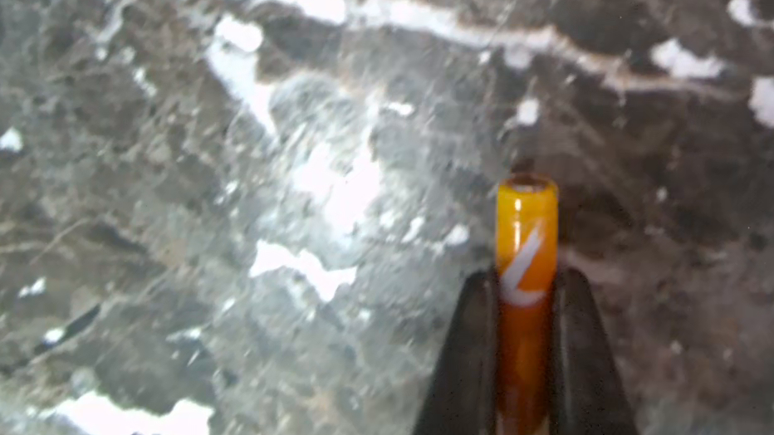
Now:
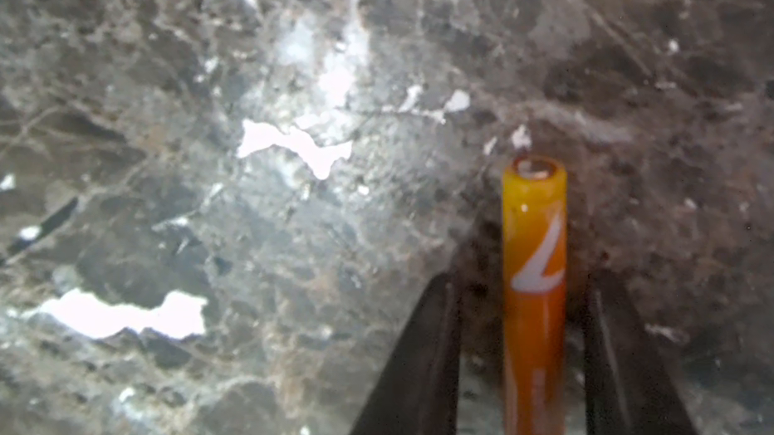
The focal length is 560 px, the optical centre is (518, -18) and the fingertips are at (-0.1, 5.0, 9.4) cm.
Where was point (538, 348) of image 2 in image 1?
out of view
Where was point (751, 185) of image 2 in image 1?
[735, 333]
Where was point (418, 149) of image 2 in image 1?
[418, 278]
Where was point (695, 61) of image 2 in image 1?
[682, 210]
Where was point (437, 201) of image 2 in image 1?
[433, 330]
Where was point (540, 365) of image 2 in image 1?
out of view
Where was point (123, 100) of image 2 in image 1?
[149, 216]
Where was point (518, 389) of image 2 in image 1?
out of view
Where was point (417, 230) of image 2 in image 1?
[413, 357]
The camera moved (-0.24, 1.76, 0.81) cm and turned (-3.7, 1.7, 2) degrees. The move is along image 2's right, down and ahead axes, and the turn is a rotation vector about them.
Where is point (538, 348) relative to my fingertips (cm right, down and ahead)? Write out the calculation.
Same point in image 1: out of view, so can't triangulate
Depth by eye ≈ 9.0 cm
Right of the camera ≈ 0.3 cm
Down from the camera ≈ 5.5 cm
Offset = (right, down, depth) − fingertips = (0.3, 5.5, 9.0) − (-0.1, 5.0, 9.4) = (0.4, 0.5, -0.4) cm
Would the fingertips close on that exact spot? yes
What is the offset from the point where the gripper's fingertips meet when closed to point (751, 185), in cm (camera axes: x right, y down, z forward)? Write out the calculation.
Same point in image 1: (735, 333)
Lens distortion: small, but non-square pixels can throw off triangulation
Depth by eye ≈ 9.4 cm
Right of the camera ≈ 3.9 cm
Down from the camera ≈ 3.2 cm
Offset = (right, down, depth) − fingertips = (3.9, 3.2, 9.4) − (-0.1, 5.0, 9.4) = (4.0, -1.8, 0.0) cm
Would the fingertips close on that exact spot? maybe
